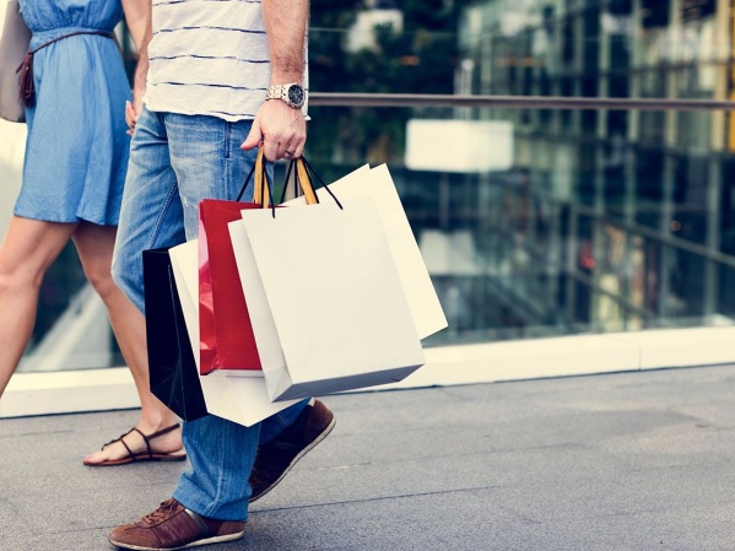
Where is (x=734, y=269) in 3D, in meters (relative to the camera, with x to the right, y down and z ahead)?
(2.81, -0.05, 9.55)

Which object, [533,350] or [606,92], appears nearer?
[533,350]

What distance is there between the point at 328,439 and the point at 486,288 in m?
8.26

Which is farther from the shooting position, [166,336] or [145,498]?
[145,498]

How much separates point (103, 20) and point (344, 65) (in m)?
2.42

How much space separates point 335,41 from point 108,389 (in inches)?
74.9

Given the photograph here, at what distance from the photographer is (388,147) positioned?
20.8 feet

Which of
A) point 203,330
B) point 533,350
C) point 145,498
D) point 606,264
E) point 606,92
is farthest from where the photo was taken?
point 606,264

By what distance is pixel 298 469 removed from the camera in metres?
3.51

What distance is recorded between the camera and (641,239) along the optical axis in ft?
68.5

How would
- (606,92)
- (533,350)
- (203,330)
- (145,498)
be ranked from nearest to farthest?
(203,330) → (145,498) → (533,350) → (606,92)

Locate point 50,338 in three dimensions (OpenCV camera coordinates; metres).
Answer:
(-1.22, 0.24, 4.74)

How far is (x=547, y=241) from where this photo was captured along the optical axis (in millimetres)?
20129

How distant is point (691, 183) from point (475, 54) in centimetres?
1202

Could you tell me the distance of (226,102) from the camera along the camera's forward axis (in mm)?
2589

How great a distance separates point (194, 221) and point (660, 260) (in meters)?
17.7

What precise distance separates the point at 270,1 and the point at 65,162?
1035 millimetres

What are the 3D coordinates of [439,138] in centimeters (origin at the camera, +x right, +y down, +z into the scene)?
(43, -83, 745)

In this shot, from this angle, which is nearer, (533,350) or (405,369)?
(405,369)

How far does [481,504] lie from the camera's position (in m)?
3.17

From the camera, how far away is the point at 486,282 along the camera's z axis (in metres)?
12.4

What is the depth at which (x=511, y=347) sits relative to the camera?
500 cm

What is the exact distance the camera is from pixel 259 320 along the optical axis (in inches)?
92.9
